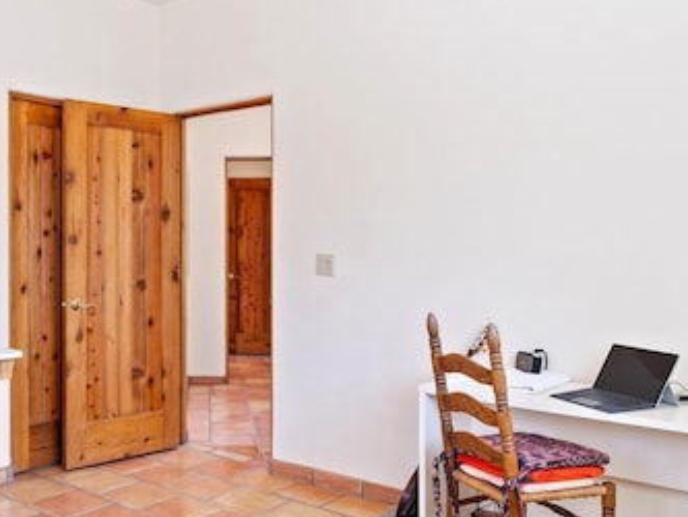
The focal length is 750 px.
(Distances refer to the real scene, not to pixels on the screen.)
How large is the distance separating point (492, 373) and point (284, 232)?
195 centimetres

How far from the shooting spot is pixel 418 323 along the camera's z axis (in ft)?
12.3

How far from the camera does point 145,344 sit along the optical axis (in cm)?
454

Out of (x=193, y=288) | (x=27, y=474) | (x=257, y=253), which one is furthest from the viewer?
(x=257, y=253)

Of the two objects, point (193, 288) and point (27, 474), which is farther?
point (193, 288)

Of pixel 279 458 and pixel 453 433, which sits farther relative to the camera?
pixel 279 458

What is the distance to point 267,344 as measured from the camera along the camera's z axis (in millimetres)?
8425

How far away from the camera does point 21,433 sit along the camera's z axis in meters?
4.03

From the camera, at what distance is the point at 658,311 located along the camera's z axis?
124 inches

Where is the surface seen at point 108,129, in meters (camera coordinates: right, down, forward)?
(-1.40, -0.77, 4.31)

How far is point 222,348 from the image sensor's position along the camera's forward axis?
6.78 metres

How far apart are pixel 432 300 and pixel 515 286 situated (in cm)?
41

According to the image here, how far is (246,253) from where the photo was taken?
8.45 metres

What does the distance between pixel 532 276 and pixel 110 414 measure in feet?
8.26

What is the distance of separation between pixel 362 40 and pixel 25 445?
2882 mm

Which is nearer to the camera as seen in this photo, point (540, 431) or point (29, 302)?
point (540, 431)

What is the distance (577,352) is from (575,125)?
95 cm

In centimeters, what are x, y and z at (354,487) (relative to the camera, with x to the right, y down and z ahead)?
(4, 119, 400)

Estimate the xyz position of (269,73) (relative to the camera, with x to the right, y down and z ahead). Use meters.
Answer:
(-0.43, -1.06, 4.28)

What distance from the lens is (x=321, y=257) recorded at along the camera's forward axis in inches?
161

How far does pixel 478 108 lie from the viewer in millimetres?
3547

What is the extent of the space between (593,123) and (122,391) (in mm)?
2946

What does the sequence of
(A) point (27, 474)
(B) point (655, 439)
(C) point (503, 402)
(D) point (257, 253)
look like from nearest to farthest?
1. (C) point (503, 402)
2. (B) point (655, 439)
3. (A) point (27, 474)
4. (D) point (257, 253)
